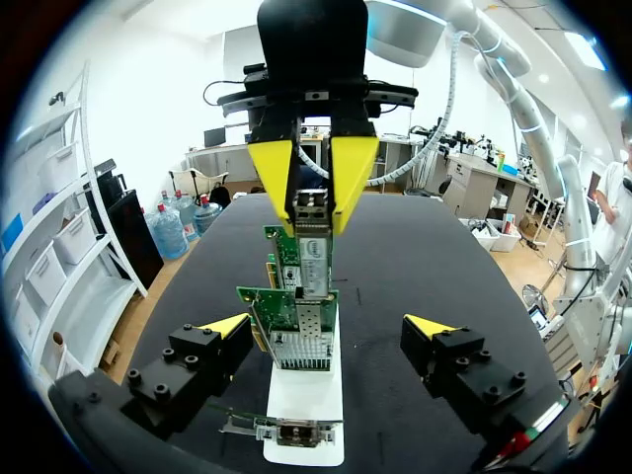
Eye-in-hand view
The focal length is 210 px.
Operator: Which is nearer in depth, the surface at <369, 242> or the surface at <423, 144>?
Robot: The surface at <369, 242>
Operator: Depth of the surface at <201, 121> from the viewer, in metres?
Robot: ~2.29 metres
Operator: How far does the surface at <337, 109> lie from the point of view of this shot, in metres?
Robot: ~0.12 metres
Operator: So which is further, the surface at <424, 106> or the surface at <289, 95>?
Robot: The surface at <424, 106>
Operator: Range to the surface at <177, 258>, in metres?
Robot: ~1.50 metres
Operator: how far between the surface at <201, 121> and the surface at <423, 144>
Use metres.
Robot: ~3.05 metres
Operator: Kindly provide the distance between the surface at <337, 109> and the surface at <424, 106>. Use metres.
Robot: ~3.12 metres
